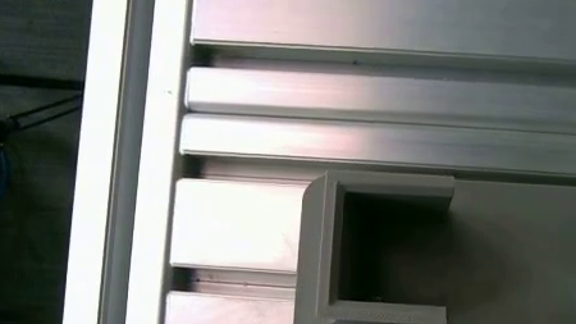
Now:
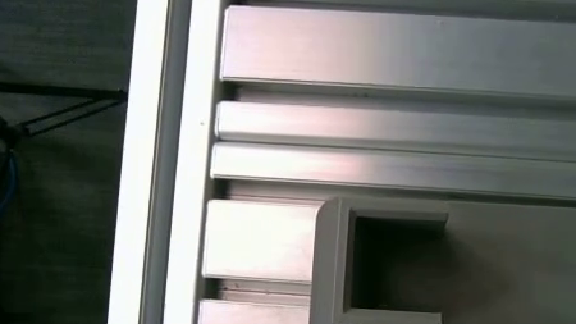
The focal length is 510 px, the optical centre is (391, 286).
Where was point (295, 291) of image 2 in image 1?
[276, 282]
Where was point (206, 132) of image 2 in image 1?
[175, 102]
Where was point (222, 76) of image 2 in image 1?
[192, 38]
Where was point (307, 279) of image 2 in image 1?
[292, 269]
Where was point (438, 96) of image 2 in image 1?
[440, 61]
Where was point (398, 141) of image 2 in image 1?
[395, 111]
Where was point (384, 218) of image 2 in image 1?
[377, 193]
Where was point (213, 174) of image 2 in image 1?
[182, 150]
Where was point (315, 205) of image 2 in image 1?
[301, 185]
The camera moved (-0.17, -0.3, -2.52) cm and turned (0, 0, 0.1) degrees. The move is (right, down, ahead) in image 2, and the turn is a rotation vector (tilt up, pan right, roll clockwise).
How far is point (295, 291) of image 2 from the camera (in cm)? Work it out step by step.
Same point in image 1: (276, 282)
Lens distortion: small
With the camera's turn undone = (276, 282) rotated by (0, 0, -0.1) degrees = (276, 282)
Shift in x = 276 - 295 = -19 px
Pixels from centre = 276 - 391 = -115 px
Depth = (focal length * move right - pixels from centre * move ahead) / shift = (510 * (-0.17) - (-115) * (-2.52)) / (-19) = (-86.7 - 289.8) / (-19) = -376.5 / (-19) = 19.8 cm
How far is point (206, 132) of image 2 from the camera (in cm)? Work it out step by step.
Same point in image 1: (175, 102)
Lens distortion: small
With the camera's turn undone = (175, 102) rotated by (0, 0, -0.1) degrees = (175, 102)
Shift in x = 175 - 206 = -31 px
Pixels from centre = 175 - 391 = -216 px
Depth = (focal length * move right - pixels from centre * move ahead) / shift = (510 * (-0.17) - (-216) * (-2.52)) / (-31) = (-86.7 - 544.32) / (-31) = -631.02 / (-31) = 20.4 cm
